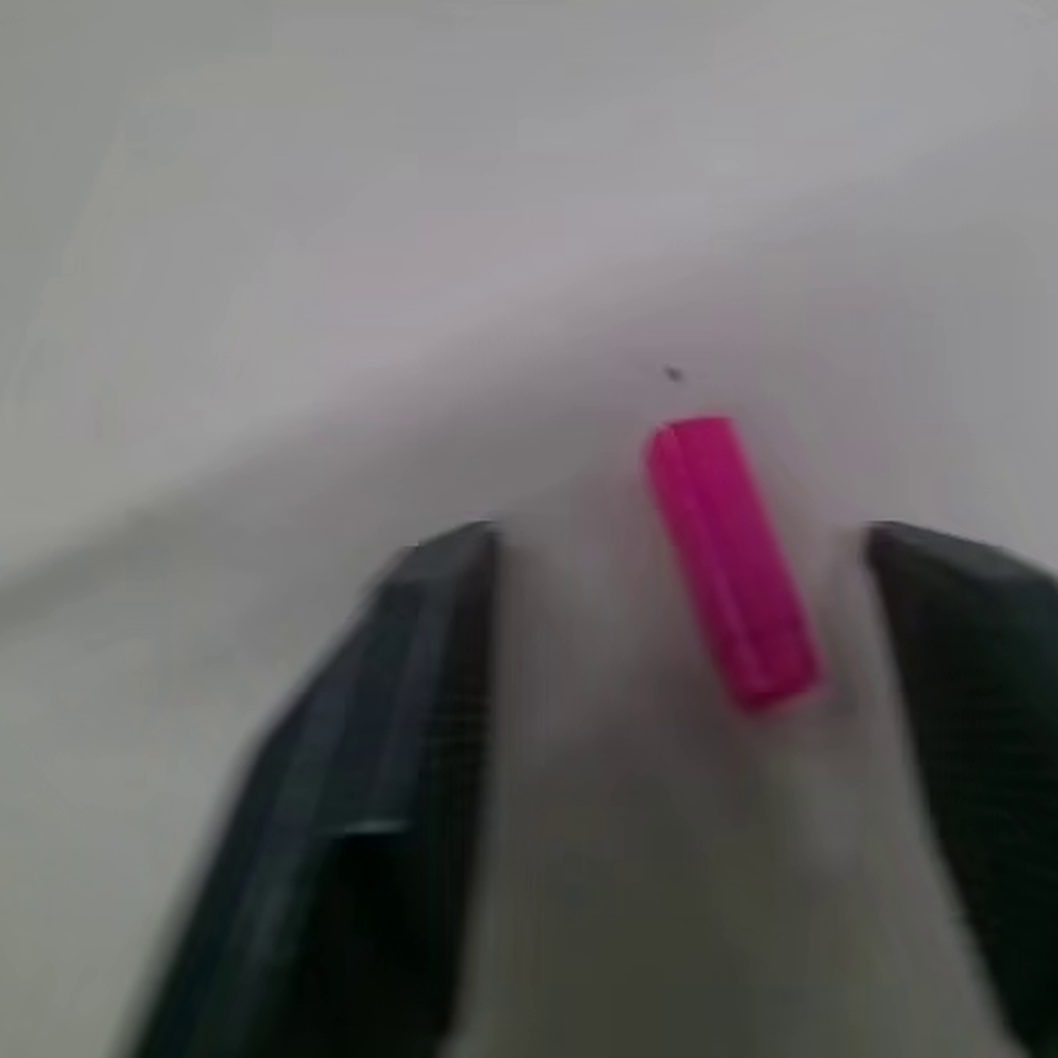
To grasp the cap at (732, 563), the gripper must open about 0.4 inches.
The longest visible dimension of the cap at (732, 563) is 1.3 inches.
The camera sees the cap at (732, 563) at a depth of 3.8 inches.
